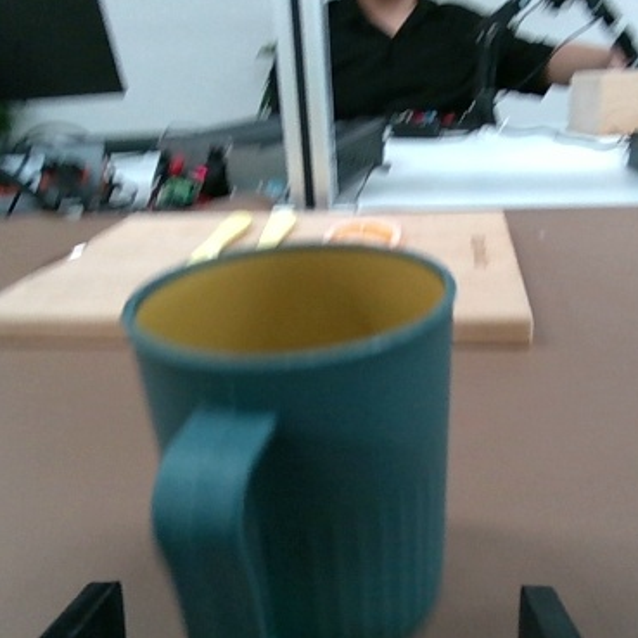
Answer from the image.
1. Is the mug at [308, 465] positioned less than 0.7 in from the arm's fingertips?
No
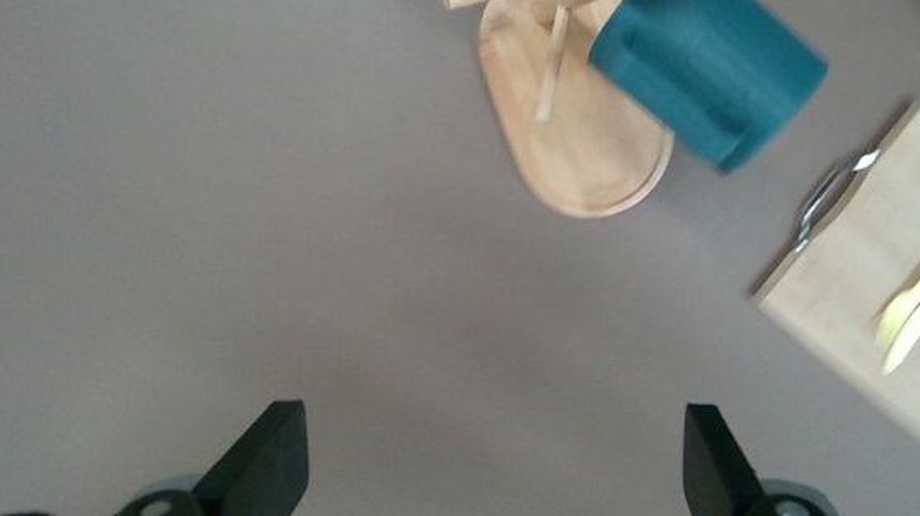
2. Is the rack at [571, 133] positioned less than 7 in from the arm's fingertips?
No
